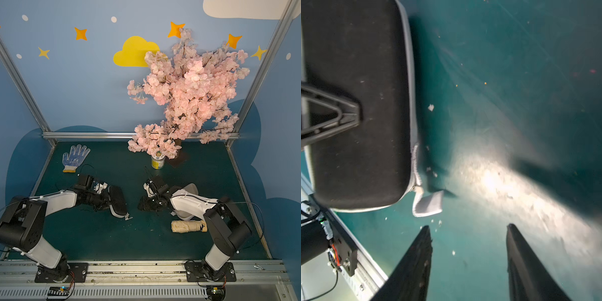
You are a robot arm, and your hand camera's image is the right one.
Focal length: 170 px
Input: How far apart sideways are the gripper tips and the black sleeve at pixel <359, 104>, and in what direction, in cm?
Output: Estimate: 8.3 cm left.
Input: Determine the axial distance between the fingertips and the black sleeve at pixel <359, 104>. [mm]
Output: Approx. 70 mm.
